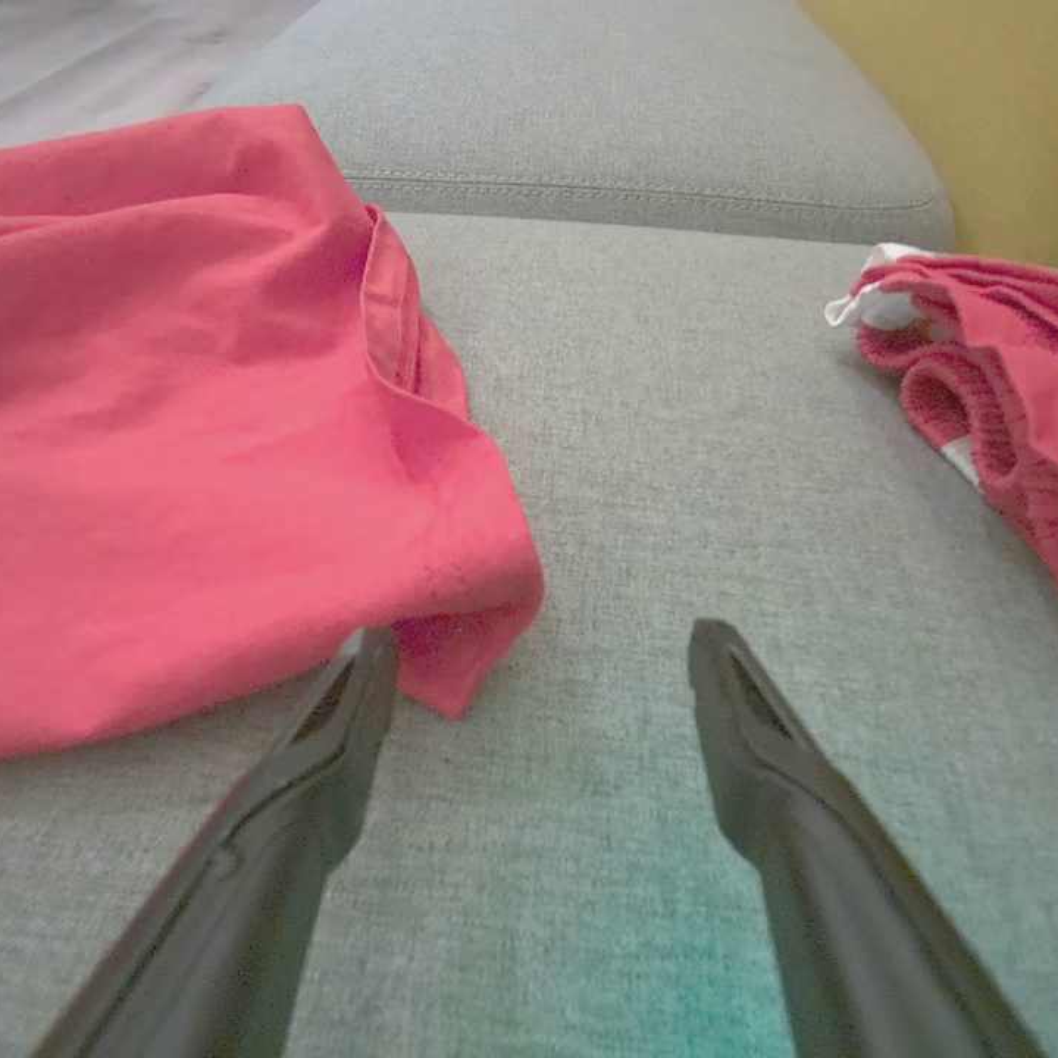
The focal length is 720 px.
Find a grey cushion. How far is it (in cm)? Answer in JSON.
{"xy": [613, 112], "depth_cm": 46.0}
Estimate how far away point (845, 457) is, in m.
0.19
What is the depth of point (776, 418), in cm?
20.1
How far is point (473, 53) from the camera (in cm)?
51.3
